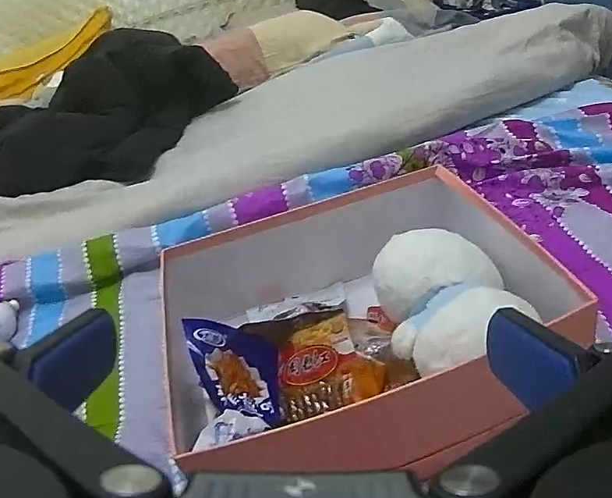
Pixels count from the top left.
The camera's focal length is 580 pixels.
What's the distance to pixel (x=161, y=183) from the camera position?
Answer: 0.913 m
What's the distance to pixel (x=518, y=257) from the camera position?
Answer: 0.526 m
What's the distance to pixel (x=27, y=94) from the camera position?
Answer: 1.740 m
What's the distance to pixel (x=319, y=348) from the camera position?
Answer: 0.529 m
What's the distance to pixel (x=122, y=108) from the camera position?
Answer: 1.088 m
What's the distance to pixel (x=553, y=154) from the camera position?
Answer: 0.768 m
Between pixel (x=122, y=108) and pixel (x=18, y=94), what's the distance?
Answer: 0.927 m
